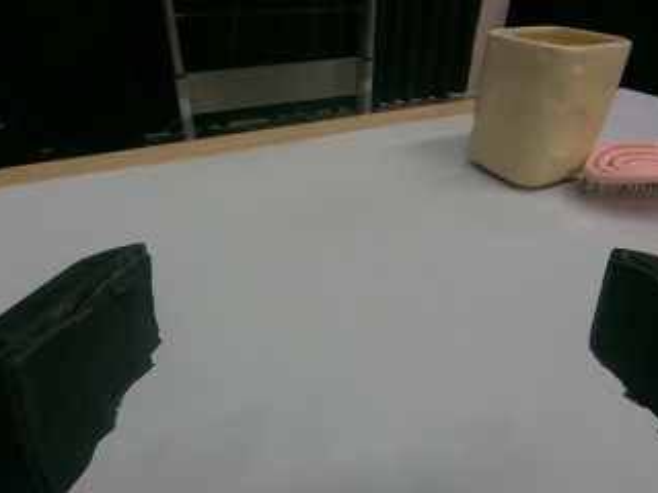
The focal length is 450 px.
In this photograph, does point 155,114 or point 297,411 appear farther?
point 155,114

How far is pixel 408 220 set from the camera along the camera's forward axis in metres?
0.323

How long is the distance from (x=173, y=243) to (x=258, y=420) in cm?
15.0

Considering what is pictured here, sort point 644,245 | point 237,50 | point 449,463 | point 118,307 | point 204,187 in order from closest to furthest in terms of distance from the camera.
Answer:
point 118,307 → point 449,463 → point 644,245 → point 204,187 → point 237,50

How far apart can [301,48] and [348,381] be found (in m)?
1.924

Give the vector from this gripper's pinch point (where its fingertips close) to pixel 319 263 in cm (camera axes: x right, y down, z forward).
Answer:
(-1.6, 0.3, 16.5)

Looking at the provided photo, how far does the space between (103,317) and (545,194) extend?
0.365 meters

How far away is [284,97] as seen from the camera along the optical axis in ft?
5.952

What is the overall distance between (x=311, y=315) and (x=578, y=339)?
5.46 inches

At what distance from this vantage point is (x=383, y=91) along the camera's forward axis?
2.393 metres

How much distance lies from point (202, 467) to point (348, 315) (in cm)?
10.3

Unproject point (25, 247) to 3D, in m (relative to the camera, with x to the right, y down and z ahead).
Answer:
(-0.196, 0.001, 0.288)

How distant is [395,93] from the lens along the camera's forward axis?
95.40 inches

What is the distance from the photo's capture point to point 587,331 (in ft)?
0.758

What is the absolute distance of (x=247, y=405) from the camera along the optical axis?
0.632 ft

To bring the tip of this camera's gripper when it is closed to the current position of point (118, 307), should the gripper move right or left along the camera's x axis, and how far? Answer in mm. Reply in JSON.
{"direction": "left", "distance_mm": 46}

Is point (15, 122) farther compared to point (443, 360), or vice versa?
point (15, 122)

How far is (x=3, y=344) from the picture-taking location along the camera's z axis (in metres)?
0.057

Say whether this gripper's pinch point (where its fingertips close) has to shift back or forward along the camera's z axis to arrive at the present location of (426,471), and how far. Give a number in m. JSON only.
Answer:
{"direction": "forward", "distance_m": 0.057}

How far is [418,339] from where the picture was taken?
226 millimetres

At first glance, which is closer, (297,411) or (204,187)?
(297,411)

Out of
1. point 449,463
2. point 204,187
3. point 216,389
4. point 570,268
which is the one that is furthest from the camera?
point 204,187

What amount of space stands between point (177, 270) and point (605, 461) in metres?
0.234

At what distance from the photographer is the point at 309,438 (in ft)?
0.592

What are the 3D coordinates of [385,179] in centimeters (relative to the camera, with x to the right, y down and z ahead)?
(4.8, -5.7, 38.0)

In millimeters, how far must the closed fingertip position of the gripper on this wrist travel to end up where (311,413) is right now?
101

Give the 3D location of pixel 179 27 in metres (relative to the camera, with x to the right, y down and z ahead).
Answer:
(-0.540, -0.793, 1.611)
